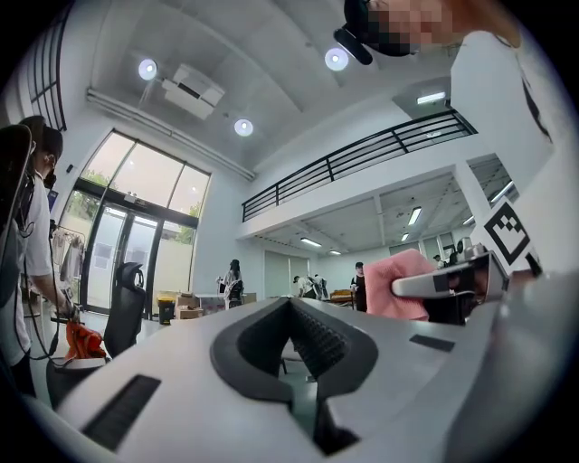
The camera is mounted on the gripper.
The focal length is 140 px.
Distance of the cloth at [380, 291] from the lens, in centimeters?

15.4 cm.

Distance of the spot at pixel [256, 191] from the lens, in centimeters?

461.7 cm.

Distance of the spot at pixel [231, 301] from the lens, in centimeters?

253.7 cm.

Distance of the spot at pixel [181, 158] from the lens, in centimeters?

337.4 cm.

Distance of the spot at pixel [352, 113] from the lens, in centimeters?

286.4 cm.

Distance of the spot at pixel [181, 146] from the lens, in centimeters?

315.0 cm.

